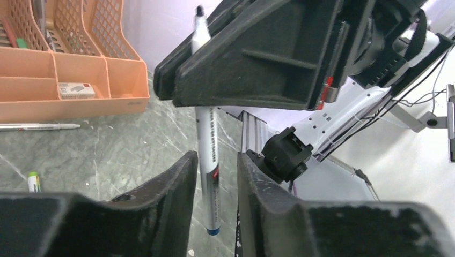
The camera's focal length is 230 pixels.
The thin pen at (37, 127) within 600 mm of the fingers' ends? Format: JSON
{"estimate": true}
